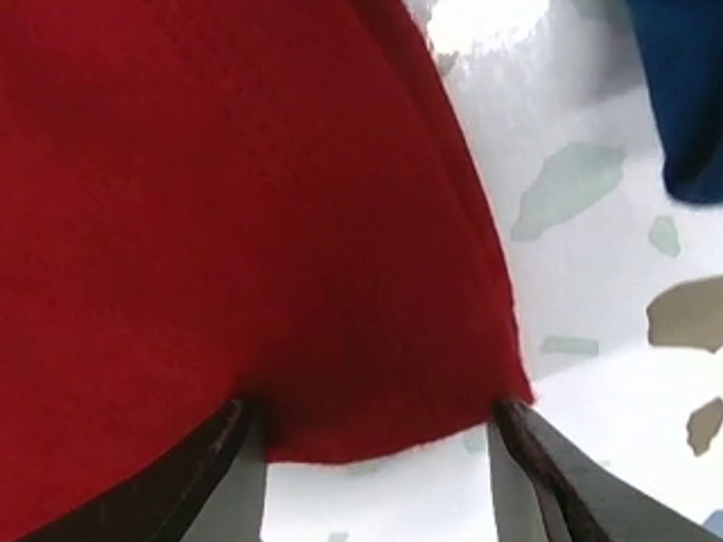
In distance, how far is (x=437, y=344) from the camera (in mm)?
146

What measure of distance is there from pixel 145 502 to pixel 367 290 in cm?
5.4

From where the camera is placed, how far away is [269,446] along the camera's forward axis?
6.01 inches

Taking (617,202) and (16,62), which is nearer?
(16,62)

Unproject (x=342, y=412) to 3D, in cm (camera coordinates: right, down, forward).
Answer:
(-0.3, 2.4, 15.0)

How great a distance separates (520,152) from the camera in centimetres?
13.6

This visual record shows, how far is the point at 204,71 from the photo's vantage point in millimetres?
122

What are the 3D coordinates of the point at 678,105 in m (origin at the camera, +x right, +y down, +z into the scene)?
(0.040, -0.021, 0.112)

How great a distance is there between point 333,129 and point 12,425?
0.071 metres

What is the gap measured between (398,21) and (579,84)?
0.029 m

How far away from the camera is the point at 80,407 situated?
0.470ft

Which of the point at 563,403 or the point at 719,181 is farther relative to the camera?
the point at 563,403

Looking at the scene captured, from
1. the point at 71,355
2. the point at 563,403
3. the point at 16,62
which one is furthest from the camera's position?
the point at 563,403

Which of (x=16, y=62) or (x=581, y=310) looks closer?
(x=16, y=62)

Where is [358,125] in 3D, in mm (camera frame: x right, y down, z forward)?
(0, -21, 128)

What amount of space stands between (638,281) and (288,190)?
0.205 ft

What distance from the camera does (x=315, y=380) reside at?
0.146 m

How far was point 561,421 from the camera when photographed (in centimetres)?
16.2

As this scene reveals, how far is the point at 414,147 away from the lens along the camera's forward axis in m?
0.131

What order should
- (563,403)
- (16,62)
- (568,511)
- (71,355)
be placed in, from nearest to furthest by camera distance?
(568,511) < (16,62) < (71,355) < (563,403)

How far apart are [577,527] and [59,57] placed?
87 mm

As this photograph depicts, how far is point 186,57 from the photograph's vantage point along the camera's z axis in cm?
12.1

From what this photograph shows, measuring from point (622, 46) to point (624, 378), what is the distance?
6.1 centimetres
